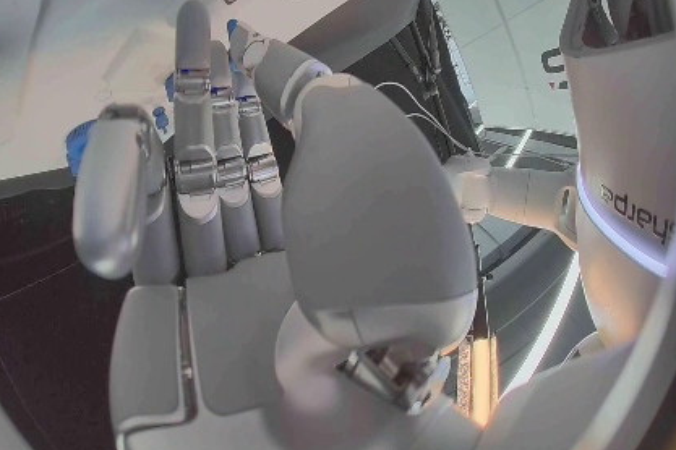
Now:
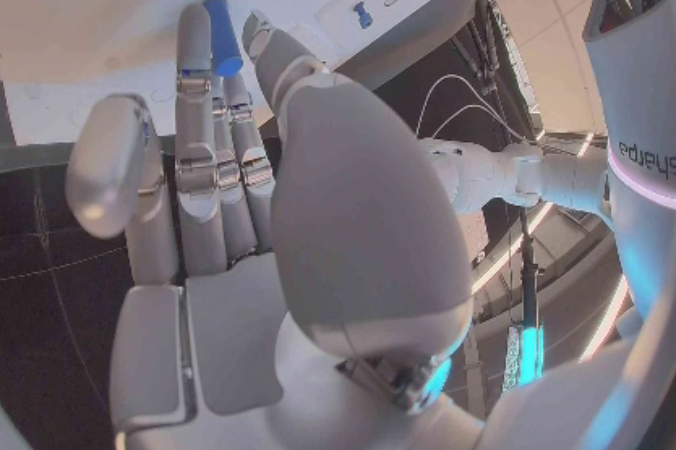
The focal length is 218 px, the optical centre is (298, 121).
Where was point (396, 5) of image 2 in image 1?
out of view
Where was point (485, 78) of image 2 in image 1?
[427, 82]
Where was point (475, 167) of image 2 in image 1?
hidden
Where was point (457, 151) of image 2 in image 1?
hidden
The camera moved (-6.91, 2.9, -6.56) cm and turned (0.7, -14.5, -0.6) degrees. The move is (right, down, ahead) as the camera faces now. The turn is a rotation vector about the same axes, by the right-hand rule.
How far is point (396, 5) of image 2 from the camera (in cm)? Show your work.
Same point in image 1: out of view, so can't triangulate
Depth ≈ 24.8 cm
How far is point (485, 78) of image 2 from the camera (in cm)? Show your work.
Same point in image 1: (427, 82)
Lens distortion: too large to triangulate
Depth ≈ 56.8 cm
